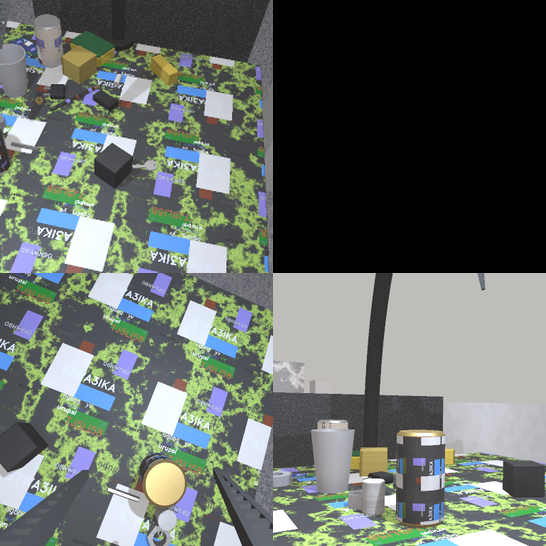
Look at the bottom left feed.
For the fingertips to be even with the nut at [160, 543], the arm must advance 26 centimeters.
The forward distance from the fingertips along the gripper's axis to the block at [17, 445] is 23 centimeters.
In the gripper's forward direction, the gap from the tips to the driver bit at [123, 494] measures 28 centimeters.
The range from the camera to the cylinder at [165, 518] is 39 centimeters.
The can at [162, 480] lies roughly 22 centimeters from the fingertips.
For the TCP to aim directly at the cylinder at [165, 518], the required in-plane correction is 1 centimeter right and 20 centimeters down.
